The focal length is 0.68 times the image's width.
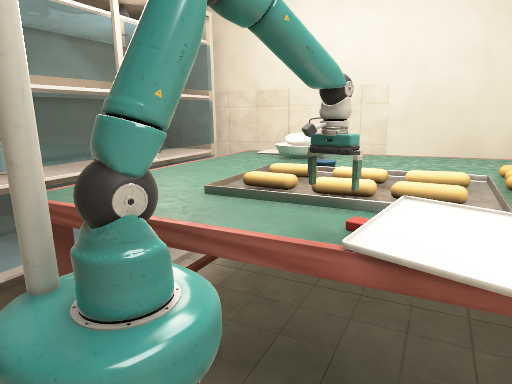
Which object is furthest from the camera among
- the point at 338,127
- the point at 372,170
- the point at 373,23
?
the point at 373,23

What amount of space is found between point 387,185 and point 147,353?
44.59 inches

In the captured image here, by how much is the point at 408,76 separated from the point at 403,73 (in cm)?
4.2

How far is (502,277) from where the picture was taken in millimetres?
608

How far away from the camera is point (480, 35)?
2295 mm

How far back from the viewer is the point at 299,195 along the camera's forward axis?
113.0 centimetres

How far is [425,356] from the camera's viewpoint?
65.73 inches

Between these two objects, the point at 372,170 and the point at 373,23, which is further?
the point at 373,23

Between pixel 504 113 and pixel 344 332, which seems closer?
pixel 344 332

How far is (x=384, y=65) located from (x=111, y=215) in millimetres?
2582

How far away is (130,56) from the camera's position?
0.51 metres

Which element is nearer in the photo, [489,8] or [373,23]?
[489,8]

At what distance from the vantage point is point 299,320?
1.98 m

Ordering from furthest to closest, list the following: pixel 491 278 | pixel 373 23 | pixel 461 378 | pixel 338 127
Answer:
pixel 373 23
pixel 461 378
pixel 338 127
pixel 491 278

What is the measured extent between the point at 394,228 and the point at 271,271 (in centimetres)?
185.9

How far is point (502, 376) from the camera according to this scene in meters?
1.54

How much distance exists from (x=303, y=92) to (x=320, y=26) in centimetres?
51.0

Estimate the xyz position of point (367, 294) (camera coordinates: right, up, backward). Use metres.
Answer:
(0.714, -0.657, -2.248)

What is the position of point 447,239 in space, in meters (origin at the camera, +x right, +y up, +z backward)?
(0.412, -0.102, -0.754)

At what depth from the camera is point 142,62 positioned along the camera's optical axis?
0.51 meters

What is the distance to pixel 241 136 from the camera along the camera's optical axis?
10.706 feet

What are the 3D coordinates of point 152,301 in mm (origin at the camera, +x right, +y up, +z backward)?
(-157, -166, -533)

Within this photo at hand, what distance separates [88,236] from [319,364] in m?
1.44
